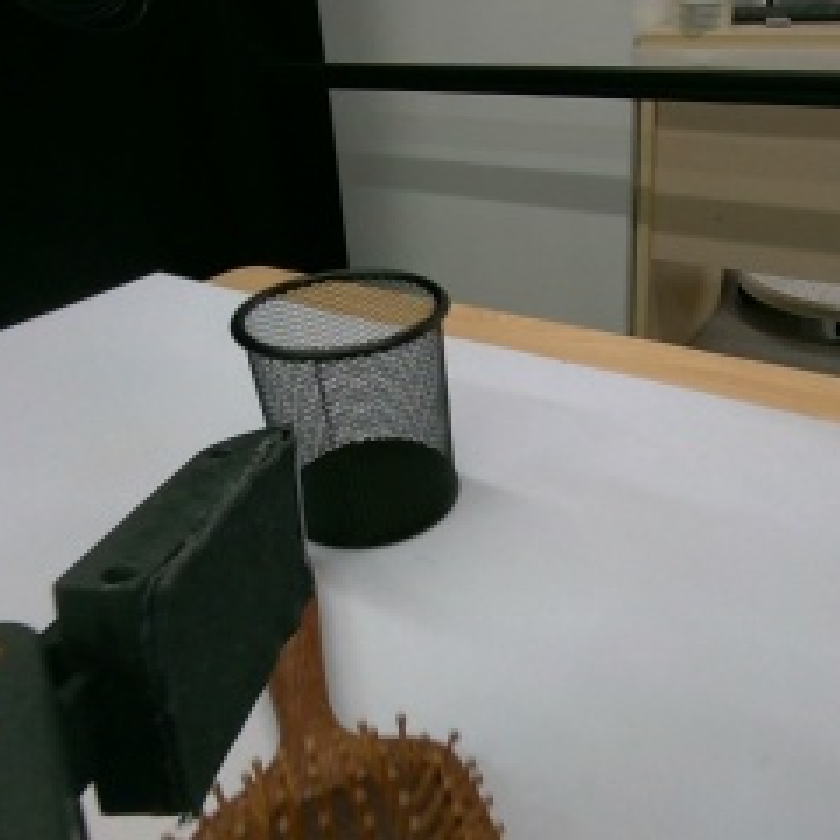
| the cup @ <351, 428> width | 7.5 cm |
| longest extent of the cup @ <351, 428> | 12.6 cm |
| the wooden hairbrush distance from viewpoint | 21.1 cm |
